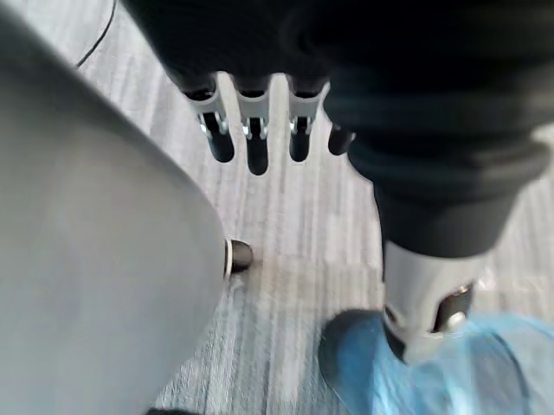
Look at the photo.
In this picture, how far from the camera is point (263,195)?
Somewhere near 55.4 centimetres.
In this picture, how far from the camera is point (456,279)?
Somewhere near 5.7 centimetres.
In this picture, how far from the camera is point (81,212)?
Somewhere near 7.8 centimetres.
